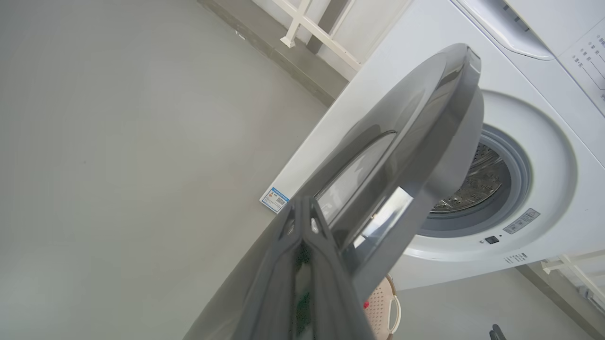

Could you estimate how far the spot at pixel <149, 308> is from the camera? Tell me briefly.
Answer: Around 51.8 cm.
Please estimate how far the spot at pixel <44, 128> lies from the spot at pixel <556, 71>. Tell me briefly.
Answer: 106.7 cm or so.
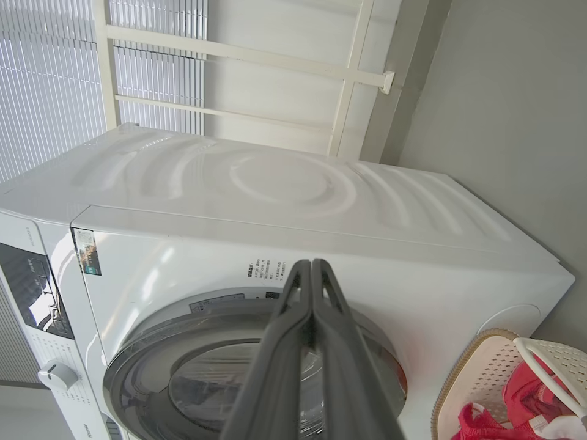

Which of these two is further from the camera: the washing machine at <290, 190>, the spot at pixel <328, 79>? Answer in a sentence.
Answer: The spot at pixel <328, 79>, it's more distant.
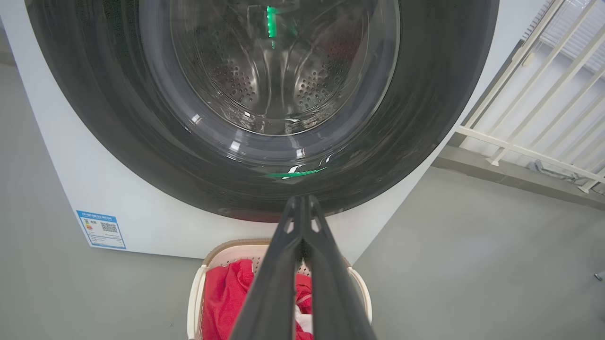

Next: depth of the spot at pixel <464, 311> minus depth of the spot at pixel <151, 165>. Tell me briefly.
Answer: Just about 29.2 cm.
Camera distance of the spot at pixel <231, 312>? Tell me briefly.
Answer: Estimated at 35.6 cm.
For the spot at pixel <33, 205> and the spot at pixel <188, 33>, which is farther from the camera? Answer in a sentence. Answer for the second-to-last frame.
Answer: The more distant is the spot at pixel <188, 33>.
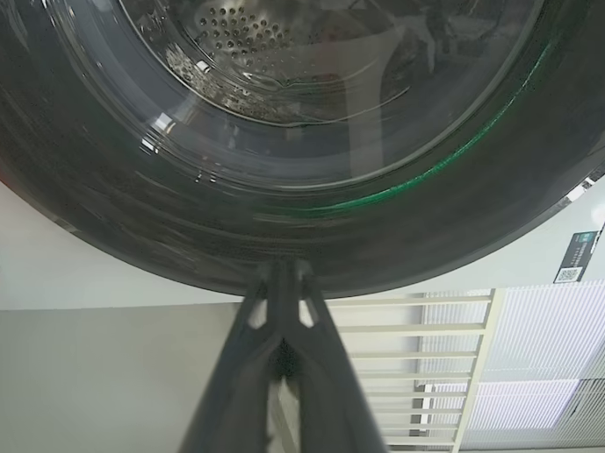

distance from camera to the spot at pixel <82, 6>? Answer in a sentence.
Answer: The depth is 27.4 cm.
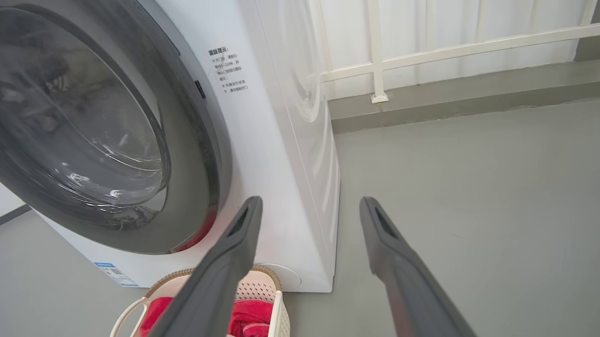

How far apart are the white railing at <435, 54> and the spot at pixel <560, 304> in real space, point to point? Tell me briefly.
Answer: Around 92.5 cm, point to point.
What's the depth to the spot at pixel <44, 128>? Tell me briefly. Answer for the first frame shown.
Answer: 56.4 cm, roughly.
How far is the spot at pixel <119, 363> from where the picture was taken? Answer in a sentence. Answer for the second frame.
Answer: Its depth is about 39.7 cm.
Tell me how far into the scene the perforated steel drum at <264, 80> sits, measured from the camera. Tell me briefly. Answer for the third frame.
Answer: Close to 33.5 cm.
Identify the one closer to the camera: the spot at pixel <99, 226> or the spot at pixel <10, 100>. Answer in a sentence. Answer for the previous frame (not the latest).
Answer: It's the spot at pixel <10, 100>.
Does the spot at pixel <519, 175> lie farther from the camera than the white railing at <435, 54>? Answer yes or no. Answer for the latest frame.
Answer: no
